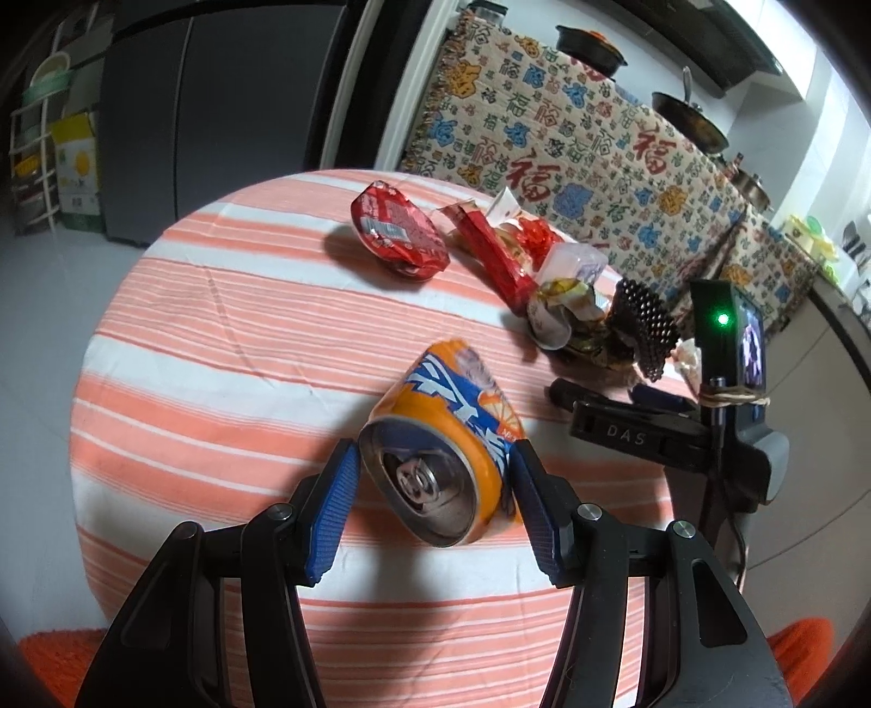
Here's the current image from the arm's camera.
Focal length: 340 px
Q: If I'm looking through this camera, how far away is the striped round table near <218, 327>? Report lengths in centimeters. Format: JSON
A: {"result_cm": 16.3}
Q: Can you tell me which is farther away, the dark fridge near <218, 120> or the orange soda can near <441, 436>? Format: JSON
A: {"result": "dark fridge"}
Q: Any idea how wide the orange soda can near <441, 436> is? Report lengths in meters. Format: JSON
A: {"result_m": 0.058}
